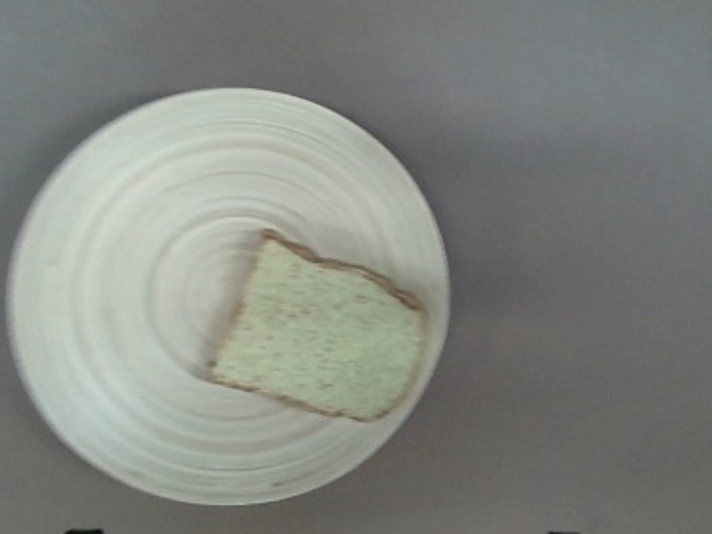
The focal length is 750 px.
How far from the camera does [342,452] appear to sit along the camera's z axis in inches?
22.59

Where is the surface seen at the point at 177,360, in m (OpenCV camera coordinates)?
(-0.131, 0.069, 0.549)

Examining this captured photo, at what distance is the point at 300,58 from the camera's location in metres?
0.537

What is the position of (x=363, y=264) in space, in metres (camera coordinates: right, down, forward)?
(0.006, -0.002, 0.558)

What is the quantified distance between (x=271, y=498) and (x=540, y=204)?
318mm

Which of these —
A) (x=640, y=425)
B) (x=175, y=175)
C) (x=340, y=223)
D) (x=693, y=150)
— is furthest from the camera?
(x=640, y=425)

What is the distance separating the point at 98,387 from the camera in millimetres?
528

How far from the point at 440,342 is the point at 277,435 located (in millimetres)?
144

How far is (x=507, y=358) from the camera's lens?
0.631 metres

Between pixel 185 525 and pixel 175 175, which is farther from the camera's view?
pixel 185 525

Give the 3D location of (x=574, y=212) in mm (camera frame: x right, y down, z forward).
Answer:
(182, -45, 617)

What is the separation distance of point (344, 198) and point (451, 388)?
7.70 inches

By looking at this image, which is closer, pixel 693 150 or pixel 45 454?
pixel 45 454

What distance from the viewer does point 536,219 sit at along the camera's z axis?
24.01 inches

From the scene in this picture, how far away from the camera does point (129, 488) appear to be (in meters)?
0.574

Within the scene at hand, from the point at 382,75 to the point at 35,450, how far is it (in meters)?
0.378

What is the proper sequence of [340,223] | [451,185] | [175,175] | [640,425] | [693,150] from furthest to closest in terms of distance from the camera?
[640,425] > [693,150] > [451,185] > [340,223] > [175,175]

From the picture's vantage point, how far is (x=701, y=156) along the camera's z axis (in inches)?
24.97

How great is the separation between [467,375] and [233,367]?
0.203 m

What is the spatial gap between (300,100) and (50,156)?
0.173 m

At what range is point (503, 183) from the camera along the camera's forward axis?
0.596 m

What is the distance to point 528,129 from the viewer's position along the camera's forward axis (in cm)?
59.1

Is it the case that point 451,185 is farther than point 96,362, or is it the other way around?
point 451,185
